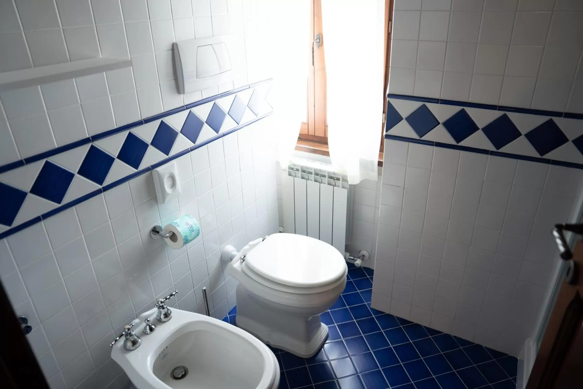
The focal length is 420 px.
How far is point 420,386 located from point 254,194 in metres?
1.26

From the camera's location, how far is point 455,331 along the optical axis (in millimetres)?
2111

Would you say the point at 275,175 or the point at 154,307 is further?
the point at 275,175

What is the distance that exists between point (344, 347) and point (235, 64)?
4.83 feet

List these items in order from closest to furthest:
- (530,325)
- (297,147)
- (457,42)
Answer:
(457,42), (530,325), (297,147)

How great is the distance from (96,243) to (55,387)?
52 cm

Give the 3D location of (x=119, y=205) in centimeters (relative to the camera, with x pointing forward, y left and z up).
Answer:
(156, 64, -4)

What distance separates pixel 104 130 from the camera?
1.43m

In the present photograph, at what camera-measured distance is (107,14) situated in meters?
1.37

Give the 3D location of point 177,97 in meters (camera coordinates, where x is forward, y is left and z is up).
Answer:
(1.69, 0.46, 0.39)

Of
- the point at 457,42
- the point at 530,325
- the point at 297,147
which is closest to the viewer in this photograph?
the point at 457,42

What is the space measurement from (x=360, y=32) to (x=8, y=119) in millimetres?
1438

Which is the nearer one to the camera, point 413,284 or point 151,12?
point 151,12

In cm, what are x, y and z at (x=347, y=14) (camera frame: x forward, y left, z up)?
(190, -26, 82)

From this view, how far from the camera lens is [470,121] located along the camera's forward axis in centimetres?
167

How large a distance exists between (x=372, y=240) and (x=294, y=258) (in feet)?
2.35

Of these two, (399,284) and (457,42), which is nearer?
(457,42)

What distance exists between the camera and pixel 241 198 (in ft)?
7.30

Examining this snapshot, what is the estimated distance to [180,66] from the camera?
1634 millimetres

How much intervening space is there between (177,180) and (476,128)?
4.05 ft

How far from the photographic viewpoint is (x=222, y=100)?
1.92 m

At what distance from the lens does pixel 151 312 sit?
1.69m

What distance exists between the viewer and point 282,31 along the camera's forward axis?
6.97 ft
